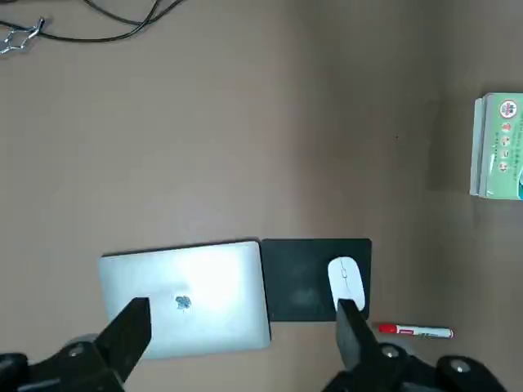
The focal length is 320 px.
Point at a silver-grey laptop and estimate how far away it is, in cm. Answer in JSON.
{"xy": [204, 290], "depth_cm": 59.6}
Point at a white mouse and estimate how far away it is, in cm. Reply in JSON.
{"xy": [344, 271], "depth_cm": 57.5}
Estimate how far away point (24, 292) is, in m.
0.61
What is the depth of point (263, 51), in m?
0.55
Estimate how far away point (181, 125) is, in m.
0.57
